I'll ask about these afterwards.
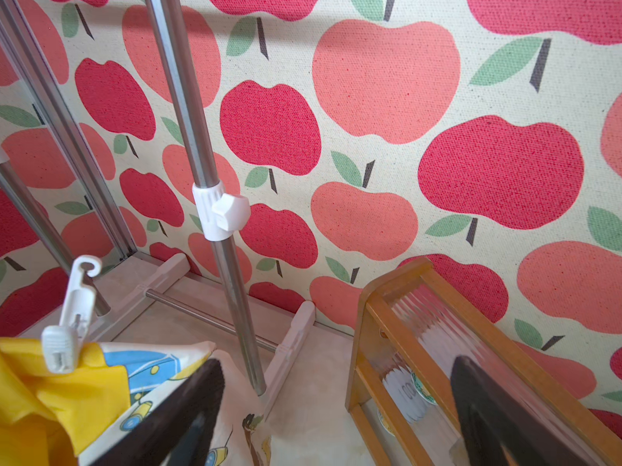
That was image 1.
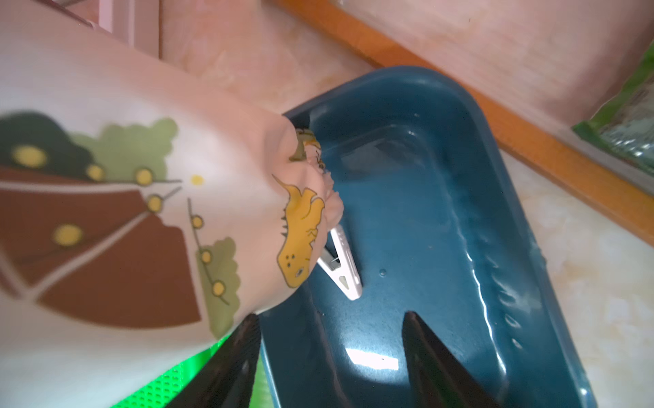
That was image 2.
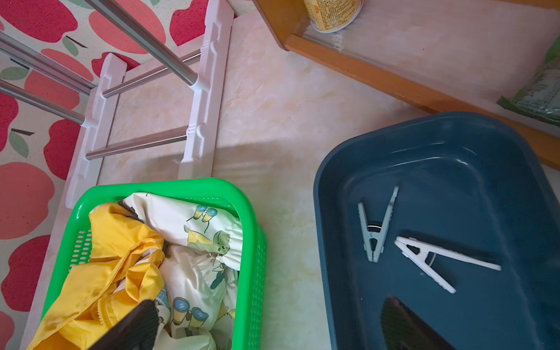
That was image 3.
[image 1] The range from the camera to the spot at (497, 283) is 40.3 cm.
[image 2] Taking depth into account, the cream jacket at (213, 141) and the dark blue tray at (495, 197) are 14.4 cm apart.
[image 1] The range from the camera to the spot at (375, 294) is 29.0 cm.
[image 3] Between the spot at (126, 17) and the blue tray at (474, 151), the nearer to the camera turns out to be the blue tray at (474, 151).
